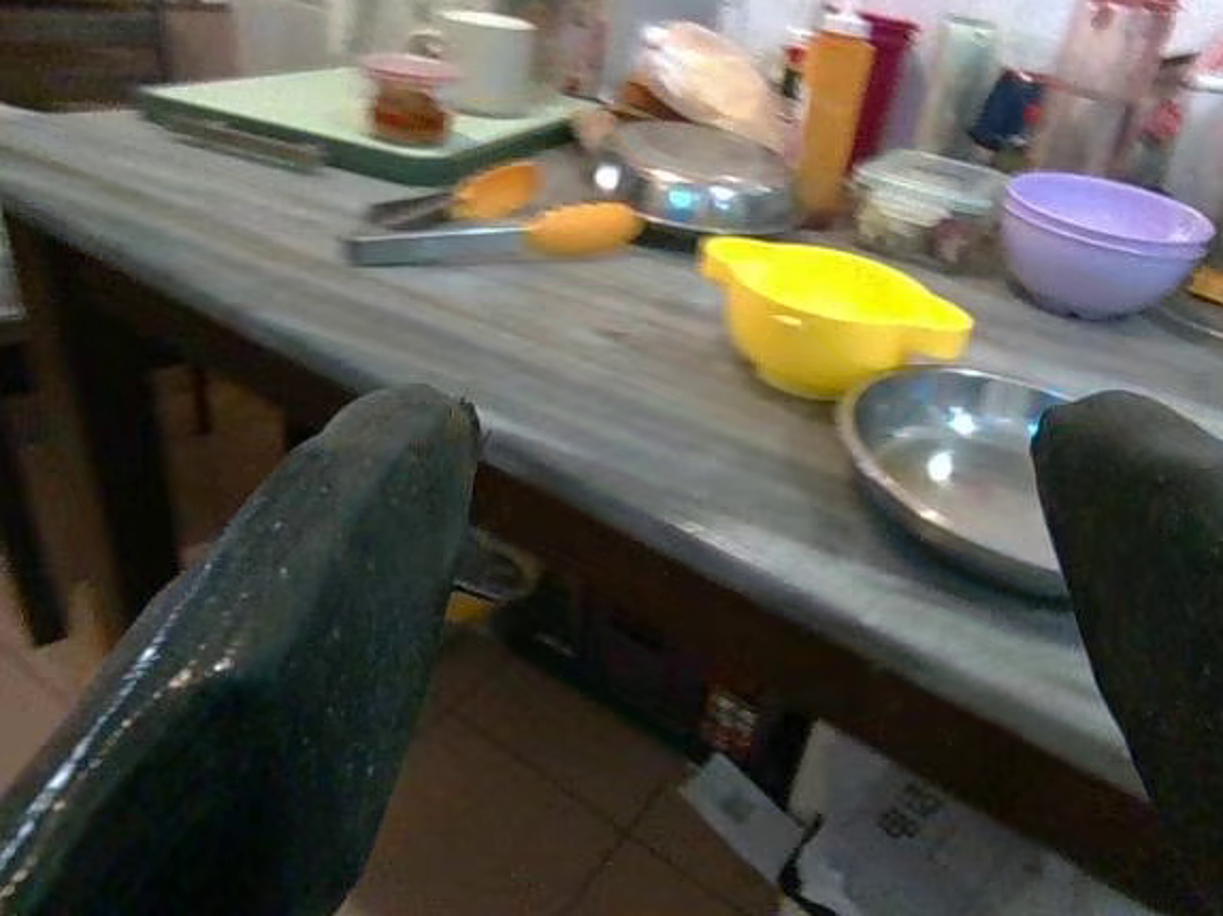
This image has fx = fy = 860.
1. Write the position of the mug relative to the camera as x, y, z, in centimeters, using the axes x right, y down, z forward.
(-18.0, -31.8, 79.8)
